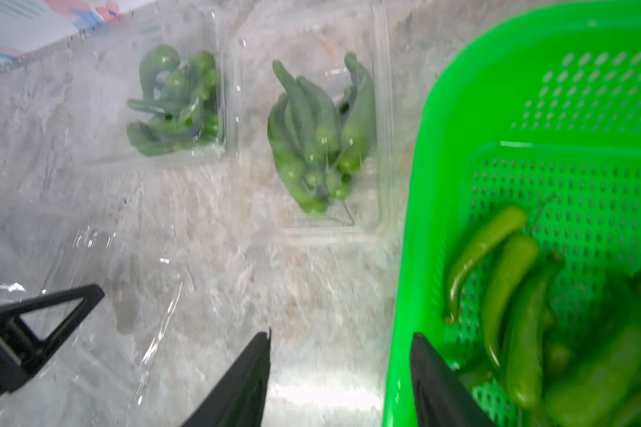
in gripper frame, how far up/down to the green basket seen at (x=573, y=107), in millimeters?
Up: 66mm.
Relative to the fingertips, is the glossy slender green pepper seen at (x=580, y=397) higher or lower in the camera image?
Lower.
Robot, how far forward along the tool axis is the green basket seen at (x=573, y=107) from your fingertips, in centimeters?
Roughly 10.9cm.
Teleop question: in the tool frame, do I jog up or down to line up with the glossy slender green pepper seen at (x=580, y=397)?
Down.
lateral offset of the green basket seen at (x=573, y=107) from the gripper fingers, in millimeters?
Right: 144mm.
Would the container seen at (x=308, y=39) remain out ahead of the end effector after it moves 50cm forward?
No.
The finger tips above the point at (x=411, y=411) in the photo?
Yes.
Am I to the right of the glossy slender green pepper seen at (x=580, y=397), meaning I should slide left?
No.
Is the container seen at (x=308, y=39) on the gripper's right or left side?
Left.
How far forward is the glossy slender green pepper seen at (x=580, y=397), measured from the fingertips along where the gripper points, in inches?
Roughly 0.7in.
